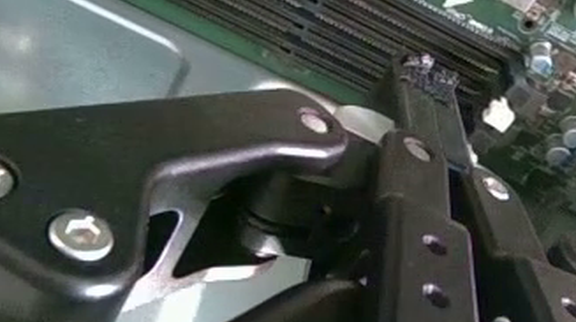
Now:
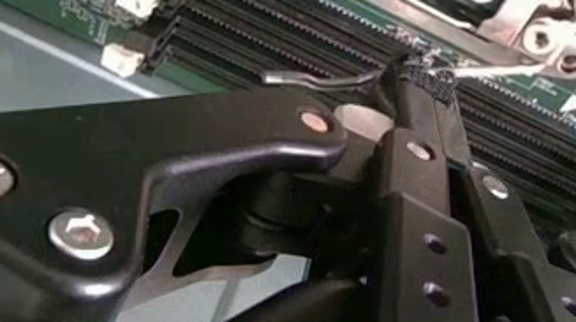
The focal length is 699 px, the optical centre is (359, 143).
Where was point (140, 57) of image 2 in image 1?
out of view
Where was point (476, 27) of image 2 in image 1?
out of view
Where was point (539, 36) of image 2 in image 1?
out of view
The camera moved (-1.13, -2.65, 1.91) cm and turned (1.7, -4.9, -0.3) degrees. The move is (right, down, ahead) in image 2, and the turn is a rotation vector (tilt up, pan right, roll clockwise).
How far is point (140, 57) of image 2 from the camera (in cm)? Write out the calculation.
In image 1: out of view, so can't triangulate
Depth by eye ≈ 18.5 cm
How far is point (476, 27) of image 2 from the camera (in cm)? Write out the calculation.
In image 1: out of view, so can't triangulate
Depth by eye ≈ 17.4 cm
